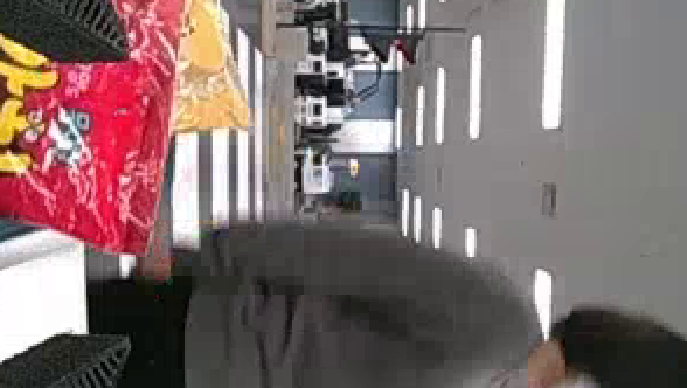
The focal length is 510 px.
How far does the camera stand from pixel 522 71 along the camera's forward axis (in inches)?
190.41

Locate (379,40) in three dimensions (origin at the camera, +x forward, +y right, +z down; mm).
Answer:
(6449, 444, -1935)

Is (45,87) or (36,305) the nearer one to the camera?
(45,87)

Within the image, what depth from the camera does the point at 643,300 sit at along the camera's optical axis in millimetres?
2829

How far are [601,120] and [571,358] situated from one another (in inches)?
112.08

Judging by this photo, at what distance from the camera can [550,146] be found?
13.569ft

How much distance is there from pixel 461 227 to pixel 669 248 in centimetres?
438.8

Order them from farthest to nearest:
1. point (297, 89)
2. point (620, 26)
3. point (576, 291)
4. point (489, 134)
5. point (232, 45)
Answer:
point (297, 89) > point (489, 134) > point (232, 45) > point (576, 291) > point (620, 26)

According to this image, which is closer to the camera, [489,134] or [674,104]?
[674,104]

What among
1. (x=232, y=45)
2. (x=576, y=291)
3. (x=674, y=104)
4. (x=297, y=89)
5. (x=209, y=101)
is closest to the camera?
(x=209, y=101)

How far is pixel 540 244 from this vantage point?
426.1cm

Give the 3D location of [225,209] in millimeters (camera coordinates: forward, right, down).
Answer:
(4415, -1045, 134)

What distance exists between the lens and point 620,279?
3072 mm

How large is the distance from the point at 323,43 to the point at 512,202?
17.228 feet

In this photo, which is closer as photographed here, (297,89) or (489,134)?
(489,134)

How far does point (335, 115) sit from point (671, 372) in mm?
9243

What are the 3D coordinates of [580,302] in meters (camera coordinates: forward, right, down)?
(3.536, 1.610, 0.743)

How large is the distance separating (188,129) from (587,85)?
11.915 ft

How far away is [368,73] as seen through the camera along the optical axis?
1150.7 cm

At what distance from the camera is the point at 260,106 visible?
20.184 ft

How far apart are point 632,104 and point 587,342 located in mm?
2576

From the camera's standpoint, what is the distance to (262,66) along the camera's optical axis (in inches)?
244.62

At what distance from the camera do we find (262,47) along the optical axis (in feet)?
20.120
